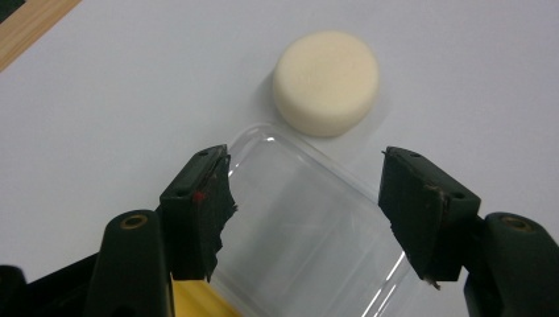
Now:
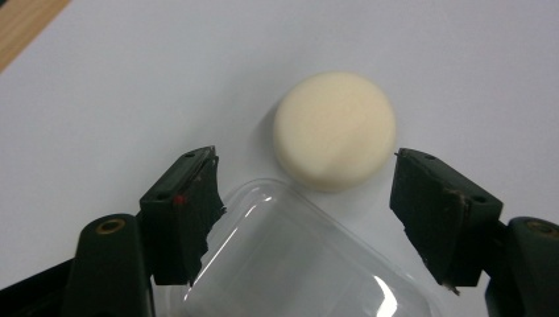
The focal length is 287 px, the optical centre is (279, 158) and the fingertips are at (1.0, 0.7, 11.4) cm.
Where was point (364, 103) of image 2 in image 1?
[352, 56]
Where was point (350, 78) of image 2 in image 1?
[340, 37]
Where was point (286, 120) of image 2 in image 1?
[284, 76]
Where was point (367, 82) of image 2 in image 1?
[355, 41]
